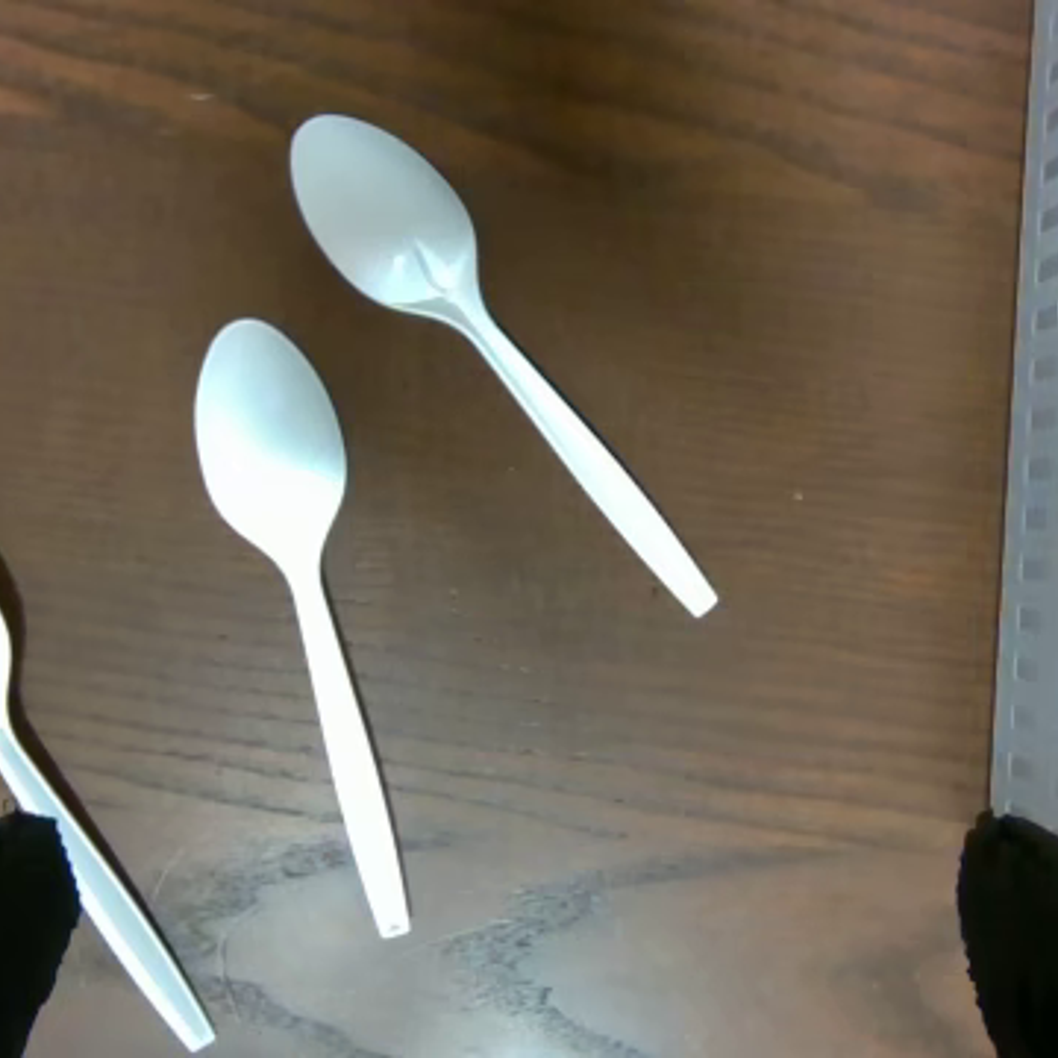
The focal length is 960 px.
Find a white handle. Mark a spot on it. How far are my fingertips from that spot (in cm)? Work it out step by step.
Where the fingertips would meet: at (494, 868), depth ≈ 9.5 cm
White handle: at (342, 724), depth ≈ 25.6 cm
Forward = object depth - fingertip depth = 25.6 - 9.5 = 16.1 cm
Right of the fingertips ≈ -4.2 cm
Down from the fingertips ≈ 1.8 cm
Distance = sqrt(forward^2 + right^2 + down^2) = sqrt(16.1^2 + (-4.2)^2 + 1.8^2) = 16.7 cm
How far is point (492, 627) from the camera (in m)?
0.259
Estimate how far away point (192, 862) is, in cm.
25.3
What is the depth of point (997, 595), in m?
0.271
